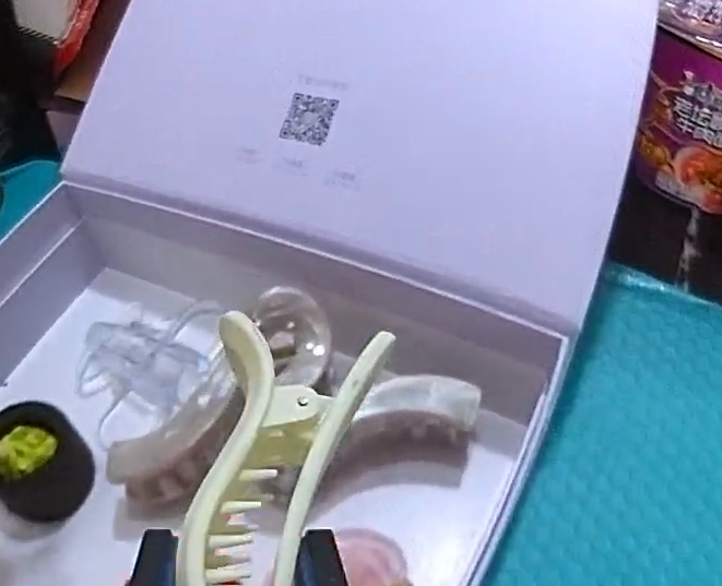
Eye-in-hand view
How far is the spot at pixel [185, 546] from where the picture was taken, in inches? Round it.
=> About 4 inches from the camera.
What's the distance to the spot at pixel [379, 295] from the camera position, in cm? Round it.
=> That's 23 centimetres.
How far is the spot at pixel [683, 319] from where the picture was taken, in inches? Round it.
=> I'd say 10 inches.
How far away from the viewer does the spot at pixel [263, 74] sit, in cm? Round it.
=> That's 25 centimetres.
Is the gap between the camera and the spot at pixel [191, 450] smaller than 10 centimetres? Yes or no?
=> no
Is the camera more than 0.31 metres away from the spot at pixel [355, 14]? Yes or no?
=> no
